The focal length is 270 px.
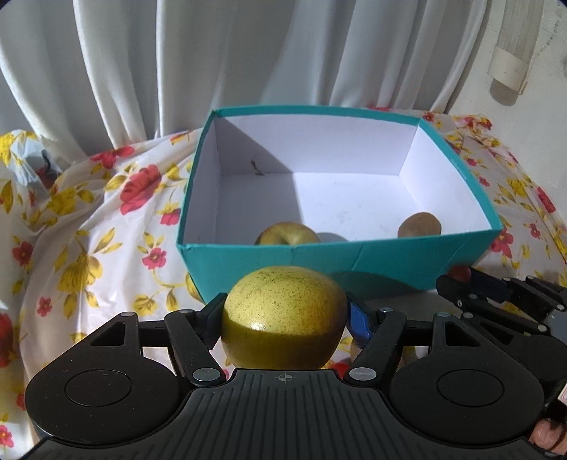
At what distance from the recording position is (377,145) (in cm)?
34.8

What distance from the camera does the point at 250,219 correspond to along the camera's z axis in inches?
12.73

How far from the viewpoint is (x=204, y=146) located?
25.8 cm

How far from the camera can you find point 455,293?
0.17 m

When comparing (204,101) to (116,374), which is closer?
(116,374)

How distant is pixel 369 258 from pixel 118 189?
0.35 meters

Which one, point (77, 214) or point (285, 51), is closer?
point (77, 214)

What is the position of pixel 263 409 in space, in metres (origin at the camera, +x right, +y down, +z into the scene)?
(-0.004, 0.039, 0.050)

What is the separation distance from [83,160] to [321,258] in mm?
431

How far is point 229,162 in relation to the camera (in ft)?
1.17

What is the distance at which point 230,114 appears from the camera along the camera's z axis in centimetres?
29.7

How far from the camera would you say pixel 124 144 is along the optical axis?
0.40m

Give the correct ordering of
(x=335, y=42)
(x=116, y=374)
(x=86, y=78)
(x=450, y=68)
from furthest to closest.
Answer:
1. (x=450, y=68)
2. (x=335, y=42)
3. (x=86, y=78)
4. (x=116, y=374)

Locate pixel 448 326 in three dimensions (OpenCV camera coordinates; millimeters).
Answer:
(62, 35, 82)

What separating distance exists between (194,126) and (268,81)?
0.16m

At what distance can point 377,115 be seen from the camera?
1.020 ft

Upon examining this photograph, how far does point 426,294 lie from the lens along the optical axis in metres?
0.27

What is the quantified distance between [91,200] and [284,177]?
0.961 ft

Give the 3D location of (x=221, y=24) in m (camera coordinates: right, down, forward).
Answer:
(-0.097, -0.323, 0.307)

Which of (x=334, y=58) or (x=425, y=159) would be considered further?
(x=334, y=58)

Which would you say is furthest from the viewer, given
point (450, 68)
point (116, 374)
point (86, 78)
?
point (450, 68)

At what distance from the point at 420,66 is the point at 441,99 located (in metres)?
0.15

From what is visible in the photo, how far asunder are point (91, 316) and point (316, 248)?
25.7 centimetres
